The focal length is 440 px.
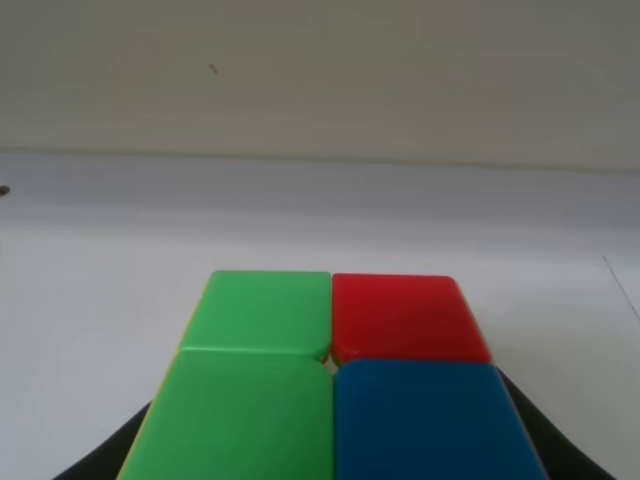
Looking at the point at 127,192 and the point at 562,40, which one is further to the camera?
the point at 127,192

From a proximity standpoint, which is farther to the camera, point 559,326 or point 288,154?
point 288,154

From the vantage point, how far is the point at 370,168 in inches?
8.92

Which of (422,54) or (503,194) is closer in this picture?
(422,54)

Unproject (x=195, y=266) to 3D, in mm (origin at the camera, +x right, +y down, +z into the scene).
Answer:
(-49, 10, 171)

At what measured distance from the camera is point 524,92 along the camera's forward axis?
19.6 centimetres

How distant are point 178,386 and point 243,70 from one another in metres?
0.164

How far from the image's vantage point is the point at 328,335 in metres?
0.074

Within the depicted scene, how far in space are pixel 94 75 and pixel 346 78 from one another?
117 mm

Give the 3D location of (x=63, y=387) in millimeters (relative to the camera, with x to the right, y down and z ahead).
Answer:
(-78, 45, 129)

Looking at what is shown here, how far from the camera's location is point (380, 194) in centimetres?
21.1

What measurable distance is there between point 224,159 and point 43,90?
91mm

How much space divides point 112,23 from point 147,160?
68 millimetres

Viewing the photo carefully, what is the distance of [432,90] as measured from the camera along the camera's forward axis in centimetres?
19.7

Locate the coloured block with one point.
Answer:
(295, 411)

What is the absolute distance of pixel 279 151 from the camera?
0.223 metres

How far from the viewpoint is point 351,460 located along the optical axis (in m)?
0.060

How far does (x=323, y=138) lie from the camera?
217 mm
